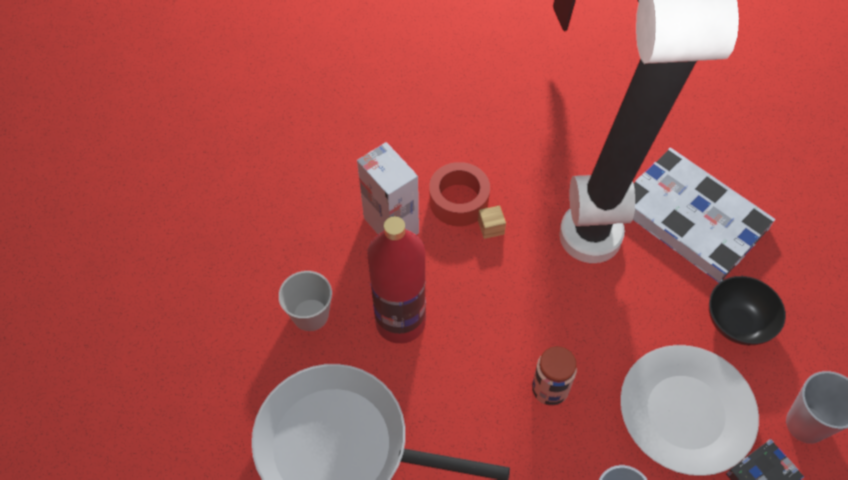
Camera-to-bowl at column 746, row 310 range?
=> Around 1.54m.
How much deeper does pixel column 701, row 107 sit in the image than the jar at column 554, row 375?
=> Around 0.42m, I think.
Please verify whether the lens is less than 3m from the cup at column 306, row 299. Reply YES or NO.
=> YES.
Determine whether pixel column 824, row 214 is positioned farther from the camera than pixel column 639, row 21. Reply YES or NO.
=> YES.
